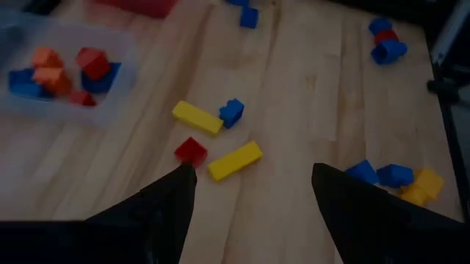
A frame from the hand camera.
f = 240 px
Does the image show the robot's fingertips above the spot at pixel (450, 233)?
Yes.
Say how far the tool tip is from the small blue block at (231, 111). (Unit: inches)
Looks like 9.1 in.
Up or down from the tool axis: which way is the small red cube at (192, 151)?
Shift down.
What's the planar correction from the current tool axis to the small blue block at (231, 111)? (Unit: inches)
Shift 0.7 in left and 1.1 in down.
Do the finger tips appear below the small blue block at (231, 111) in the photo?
Yes.
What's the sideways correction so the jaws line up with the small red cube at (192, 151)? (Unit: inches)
Maybe 2.7 in left.
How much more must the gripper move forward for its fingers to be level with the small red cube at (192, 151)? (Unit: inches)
7.3 in or so.
